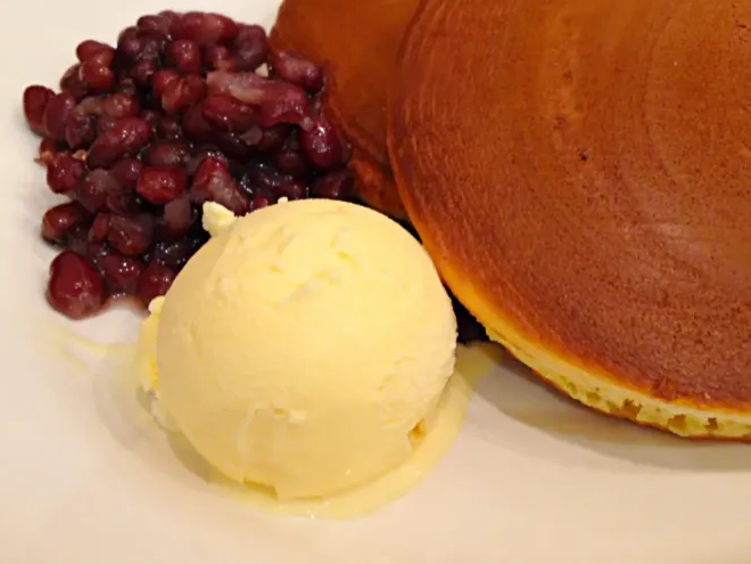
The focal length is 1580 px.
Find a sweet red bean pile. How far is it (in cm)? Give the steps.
Position in the image: (172, 148)
Endpoints: (44, 237), (306, 59)
Span in pixels = √((306 - 44)² + (237 - 59)²) = 317 px
Actual span ≈ 6.6 cm
Distance = focal length × actual span / span in pixels = 1580 × 6.6 / 317 = 32.9 cm
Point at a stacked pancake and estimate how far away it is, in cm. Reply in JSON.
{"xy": [701, 162], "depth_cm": 30.5}
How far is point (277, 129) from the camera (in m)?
0.327
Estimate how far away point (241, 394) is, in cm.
28.3
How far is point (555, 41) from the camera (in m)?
0.322
